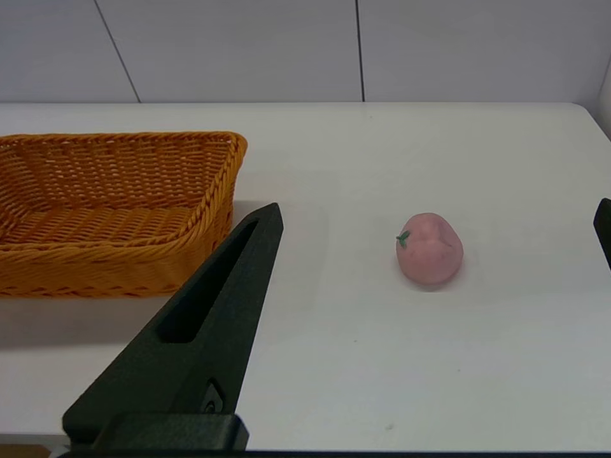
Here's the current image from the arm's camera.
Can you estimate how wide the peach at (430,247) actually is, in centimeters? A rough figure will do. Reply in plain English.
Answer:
Width-wise, the peach at (430,247) comes in at 7 centimeters.
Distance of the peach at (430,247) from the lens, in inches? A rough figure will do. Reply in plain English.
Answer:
Along the camera's viewing axis, the peach at (430,247) is 17 inches out.
